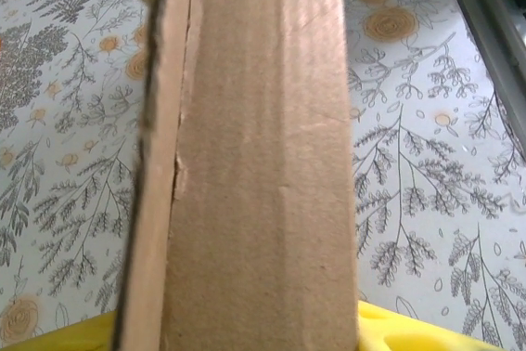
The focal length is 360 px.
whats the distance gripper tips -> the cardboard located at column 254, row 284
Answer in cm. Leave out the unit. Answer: 3.0
